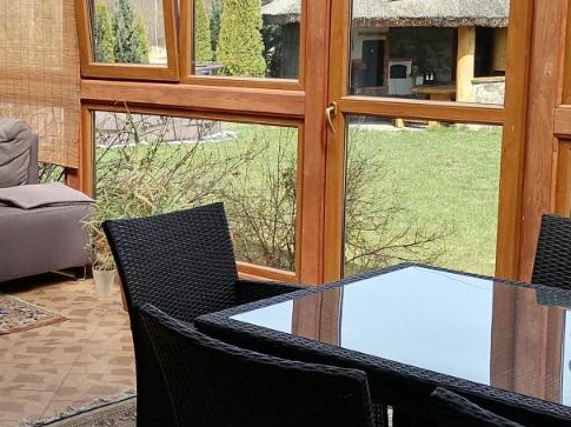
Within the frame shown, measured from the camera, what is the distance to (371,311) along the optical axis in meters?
2.58

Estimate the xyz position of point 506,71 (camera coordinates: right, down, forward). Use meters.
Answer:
(0.91, -0.59, 4.50)

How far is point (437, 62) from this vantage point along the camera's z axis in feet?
15.6

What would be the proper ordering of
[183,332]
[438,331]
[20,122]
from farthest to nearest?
[20,122], [438,331], [183,332]

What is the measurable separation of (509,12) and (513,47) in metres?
0.15

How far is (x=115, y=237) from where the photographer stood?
2760 mm

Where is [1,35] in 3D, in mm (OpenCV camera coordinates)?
(-1811, -1137, 6542)

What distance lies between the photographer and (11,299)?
557 cm

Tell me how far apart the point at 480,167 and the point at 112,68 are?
7.83ft

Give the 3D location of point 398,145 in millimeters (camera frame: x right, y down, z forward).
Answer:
(511, -316, 4932)

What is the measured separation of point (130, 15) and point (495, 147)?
237cm

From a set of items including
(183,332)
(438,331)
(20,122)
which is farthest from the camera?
(20,122)

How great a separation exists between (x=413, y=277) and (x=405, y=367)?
2.92 ft

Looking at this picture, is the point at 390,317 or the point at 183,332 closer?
the point at 183,332

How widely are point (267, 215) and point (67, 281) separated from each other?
1.32 m

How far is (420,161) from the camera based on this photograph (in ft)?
16.0

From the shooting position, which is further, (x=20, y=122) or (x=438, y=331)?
(x=20, y=122)

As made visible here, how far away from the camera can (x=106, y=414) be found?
390 centimetres

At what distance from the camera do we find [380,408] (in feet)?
10.0

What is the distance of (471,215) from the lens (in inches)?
189

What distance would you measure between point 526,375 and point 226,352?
27.2 inches

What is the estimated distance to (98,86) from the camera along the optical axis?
241 inches

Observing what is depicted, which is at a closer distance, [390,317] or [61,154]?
[390,317]
